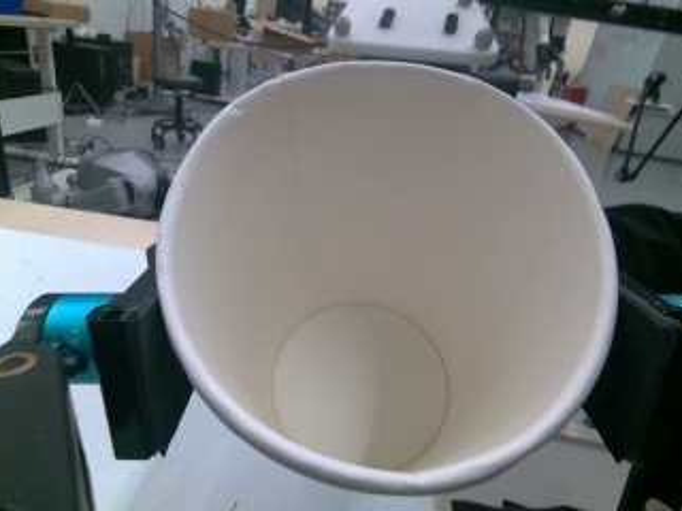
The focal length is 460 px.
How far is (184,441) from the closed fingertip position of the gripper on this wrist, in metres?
0.222

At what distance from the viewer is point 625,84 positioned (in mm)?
3651

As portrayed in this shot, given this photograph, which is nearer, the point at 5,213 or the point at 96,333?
the point at 96,333

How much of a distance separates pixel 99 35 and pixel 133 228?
4067 millimetres

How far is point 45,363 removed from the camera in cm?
6.1

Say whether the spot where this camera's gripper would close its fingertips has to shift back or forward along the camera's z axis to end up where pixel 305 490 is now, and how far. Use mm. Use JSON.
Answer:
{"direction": "forward", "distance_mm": 150}

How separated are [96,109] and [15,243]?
3.653 meters

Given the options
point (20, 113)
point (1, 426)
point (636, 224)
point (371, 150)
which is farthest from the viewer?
point (20, 113)

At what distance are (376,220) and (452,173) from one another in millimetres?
20

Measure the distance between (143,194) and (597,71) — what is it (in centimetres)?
375.6

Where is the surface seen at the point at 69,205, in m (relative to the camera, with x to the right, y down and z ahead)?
(-1.064, -0.196, 1.778)

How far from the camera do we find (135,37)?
384.5cm

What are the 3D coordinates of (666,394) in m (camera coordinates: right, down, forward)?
(0.050, 0.021, 0.071)

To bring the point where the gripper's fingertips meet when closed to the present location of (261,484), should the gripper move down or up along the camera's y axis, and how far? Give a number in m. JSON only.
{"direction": "down", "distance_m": 0.123}

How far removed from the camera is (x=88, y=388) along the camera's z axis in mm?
304

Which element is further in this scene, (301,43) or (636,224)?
(301,43)

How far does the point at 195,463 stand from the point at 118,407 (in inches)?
8.83

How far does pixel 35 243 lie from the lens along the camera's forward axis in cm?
46.0

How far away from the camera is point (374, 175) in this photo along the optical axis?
98 mm

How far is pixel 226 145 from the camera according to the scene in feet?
0.273

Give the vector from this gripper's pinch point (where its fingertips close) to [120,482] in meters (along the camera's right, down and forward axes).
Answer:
(-0.128, 0.117, 0.135)

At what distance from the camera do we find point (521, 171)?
86 millimetres

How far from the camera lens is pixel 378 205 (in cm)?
10.2

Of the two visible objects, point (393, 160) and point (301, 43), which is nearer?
point (393, 160)

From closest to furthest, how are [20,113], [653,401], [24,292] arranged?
1. [653,401]
2. [24,292]
3. [20,113]

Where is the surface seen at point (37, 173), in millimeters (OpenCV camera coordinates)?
(-1269, -343, 1891)

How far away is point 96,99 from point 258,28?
2002mm
